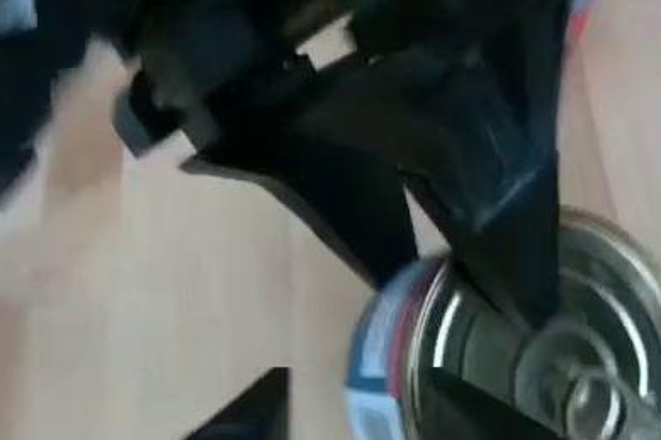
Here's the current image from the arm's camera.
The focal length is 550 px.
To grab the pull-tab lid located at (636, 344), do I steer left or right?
right
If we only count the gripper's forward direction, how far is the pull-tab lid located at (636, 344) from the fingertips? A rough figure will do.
1 inch
